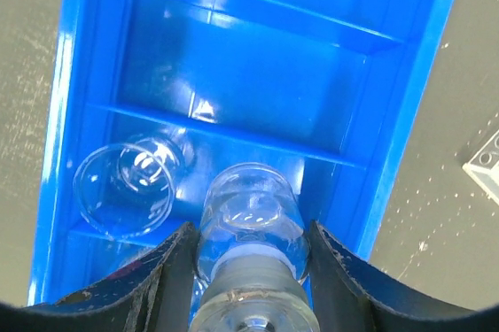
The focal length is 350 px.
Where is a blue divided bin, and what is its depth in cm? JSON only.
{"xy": [292, 69], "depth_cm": 26.8}
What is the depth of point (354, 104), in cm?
27.6
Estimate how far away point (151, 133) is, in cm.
26.7
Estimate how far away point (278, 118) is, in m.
0.275
